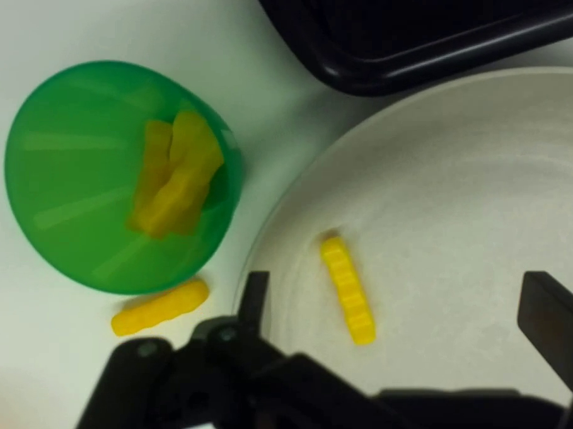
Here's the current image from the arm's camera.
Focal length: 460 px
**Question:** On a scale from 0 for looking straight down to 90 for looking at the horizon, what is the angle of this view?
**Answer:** 13 deg

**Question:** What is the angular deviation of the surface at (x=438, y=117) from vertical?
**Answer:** 39 deg

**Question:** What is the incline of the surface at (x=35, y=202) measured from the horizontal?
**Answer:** 78 deg

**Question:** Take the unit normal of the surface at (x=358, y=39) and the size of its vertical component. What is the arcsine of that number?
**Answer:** 88 deg

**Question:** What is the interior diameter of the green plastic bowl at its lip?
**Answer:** 2.8 inches

